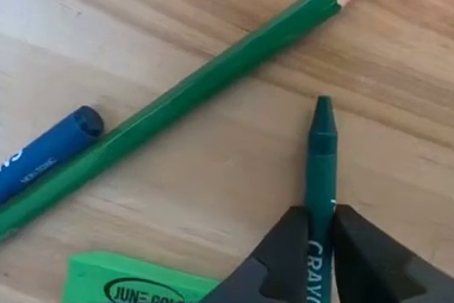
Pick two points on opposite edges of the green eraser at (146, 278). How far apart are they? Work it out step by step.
Physical span: about 3.9 cm
Endpoints: (66, 278), (212, 278)
Apparent span = 212 - 66 = 146 px
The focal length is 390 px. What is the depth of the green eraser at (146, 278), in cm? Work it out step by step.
Distance from the camera = focal length * physical span / apparent span = 390 * 3.9 / 146 = 10.4 cm
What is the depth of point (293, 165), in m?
0.101
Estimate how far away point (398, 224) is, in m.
0.107
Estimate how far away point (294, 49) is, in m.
0.092
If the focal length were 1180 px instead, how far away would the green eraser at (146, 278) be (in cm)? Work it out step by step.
Distance from the camera = focal length * physical span / apparent span = 1180 * 3.9 / 146 = 31.5 cm
